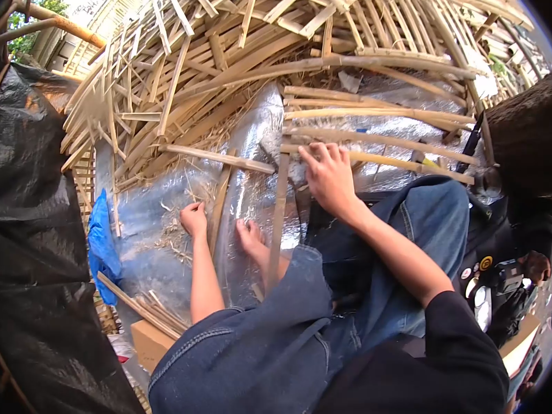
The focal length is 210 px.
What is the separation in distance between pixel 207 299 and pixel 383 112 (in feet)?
1.865

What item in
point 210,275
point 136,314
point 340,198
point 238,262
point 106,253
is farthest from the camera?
point 136,314

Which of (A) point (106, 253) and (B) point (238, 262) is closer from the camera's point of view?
(B) point (238, 262)

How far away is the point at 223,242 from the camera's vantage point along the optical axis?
1.852 feet

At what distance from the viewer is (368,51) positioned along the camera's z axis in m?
0.370

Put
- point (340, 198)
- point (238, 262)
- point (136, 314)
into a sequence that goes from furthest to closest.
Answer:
point (136, 314), point (238, 262), point (340, 198)

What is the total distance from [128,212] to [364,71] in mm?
1050

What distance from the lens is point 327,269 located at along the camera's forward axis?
0.441 meters

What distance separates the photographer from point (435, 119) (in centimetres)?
36.8

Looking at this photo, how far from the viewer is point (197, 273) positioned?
17.09 inches

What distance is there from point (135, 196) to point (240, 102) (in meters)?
0.582

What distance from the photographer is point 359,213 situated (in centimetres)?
35.5

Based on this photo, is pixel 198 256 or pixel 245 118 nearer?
pixel 198 256

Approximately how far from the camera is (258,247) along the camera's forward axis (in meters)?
0.503

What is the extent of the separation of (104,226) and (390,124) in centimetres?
113.9

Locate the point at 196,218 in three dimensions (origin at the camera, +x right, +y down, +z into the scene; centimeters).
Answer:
(-21.0, 3.2, 53.7)

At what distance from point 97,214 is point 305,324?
3.287 feet

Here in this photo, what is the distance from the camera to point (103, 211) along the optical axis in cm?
76.8

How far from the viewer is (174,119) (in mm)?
611

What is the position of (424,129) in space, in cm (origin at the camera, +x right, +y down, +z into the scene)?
(39.9, -20.3, 43.3)

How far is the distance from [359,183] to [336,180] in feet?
0.516

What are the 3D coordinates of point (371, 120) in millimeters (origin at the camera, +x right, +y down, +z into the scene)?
(255, -227, 488)

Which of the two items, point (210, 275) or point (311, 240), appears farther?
point (311, 240)
